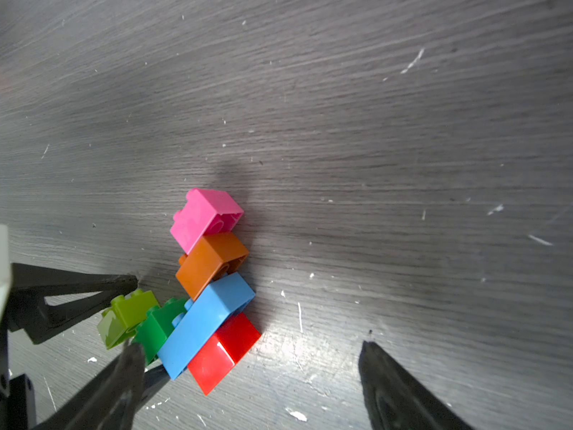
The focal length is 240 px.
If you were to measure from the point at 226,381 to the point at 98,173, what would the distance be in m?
0.205

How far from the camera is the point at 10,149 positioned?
27.5 centimetres

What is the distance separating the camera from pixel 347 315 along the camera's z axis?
13.4 centimetres

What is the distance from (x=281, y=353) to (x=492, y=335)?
0.103m

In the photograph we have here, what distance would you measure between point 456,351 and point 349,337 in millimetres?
46

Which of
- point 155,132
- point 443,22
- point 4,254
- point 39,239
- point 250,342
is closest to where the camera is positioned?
point 4,254

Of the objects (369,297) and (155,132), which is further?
(155,132)

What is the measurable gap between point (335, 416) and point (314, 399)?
13 mm

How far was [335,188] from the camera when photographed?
13.5 cm

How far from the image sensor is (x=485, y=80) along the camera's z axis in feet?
0.370

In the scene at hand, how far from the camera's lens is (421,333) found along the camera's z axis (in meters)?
0.123

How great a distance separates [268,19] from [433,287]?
164 mm

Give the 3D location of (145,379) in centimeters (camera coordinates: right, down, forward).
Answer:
(-8.7, 9.4, 13.8)

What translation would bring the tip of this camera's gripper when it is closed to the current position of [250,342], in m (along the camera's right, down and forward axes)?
(-0.012, 0.021, 0.050)

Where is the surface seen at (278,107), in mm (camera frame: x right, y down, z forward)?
(-6, -60, 145)

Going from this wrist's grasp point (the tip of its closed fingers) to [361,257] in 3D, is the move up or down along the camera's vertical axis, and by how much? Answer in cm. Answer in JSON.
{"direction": "up", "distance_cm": 3.1}

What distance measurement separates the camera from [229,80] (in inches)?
6.15

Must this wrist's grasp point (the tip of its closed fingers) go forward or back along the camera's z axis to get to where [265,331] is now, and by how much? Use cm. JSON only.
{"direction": "forward", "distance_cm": 5.8}

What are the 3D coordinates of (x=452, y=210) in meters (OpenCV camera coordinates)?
(0.073, -0.002, 0.118)

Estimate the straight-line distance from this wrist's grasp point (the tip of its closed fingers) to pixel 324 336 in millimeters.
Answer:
56

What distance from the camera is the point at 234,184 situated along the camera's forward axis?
6.17 inches

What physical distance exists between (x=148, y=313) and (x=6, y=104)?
359 mm

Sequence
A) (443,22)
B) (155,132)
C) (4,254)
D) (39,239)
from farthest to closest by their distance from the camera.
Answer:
(39,239), (155,132), (443,22), (4,254)

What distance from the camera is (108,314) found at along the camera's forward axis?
160 mm

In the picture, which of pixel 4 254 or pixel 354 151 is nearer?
pixel 4 254

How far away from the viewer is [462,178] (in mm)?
116

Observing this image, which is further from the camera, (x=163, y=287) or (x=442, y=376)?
(x=163, y=287)
